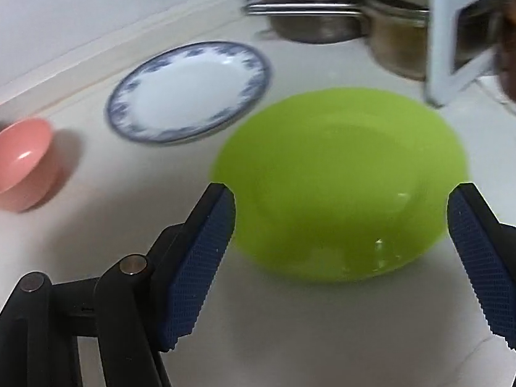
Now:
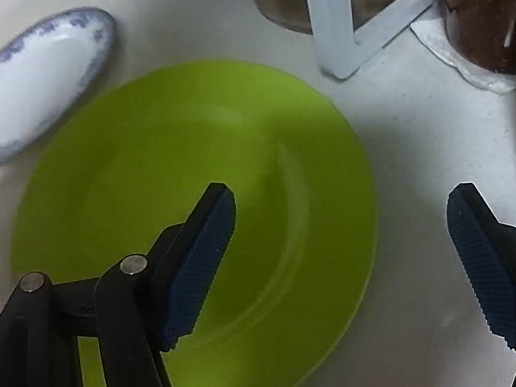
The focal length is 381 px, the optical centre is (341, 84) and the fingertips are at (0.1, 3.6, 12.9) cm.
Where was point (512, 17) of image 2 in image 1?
out of view
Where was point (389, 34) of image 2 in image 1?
[464, 83]
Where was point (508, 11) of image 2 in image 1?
out of view
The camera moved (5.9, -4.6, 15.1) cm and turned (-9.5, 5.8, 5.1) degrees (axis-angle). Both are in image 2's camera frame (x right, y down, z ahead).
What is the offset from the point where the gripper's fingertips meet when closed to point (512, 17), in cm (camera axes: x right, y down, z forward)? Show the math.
In image 1: out of view, so can't triangulate
Depth ≈ 20.5 cm
Right of the camera ≈ 10.0 cm
Down from the camera ≈ -3.9 cm
Offset = (right, down, depth) - fingertips = (10.0, -3.9, 20.5) - (0.1, 3.6, 12.9) = (9.9, -7.5, 7.6) cm
Between the fingers? no
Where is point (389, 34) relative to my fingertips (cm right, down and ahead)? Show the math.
In image 1: (464, 83)
Lens distortion: too large to triangulate
Depth ≈ 25.6 cm
Right of the camera = (x - centre x) × depth / focal length = (389 - 341) × 25.6 / 381 = 3.2 cm
Down from the camera = (y - centre y) × depth / focal length = (34 - 84) × 25.6 / 381 = -3.4 cm
Offset = (right, down, depth) - fingertips = (3.2, -3.4, 25.6) - (0.1, 3.6, 12.9) = (3.1, -7.0, 12.7) cm
Between the fingers? no
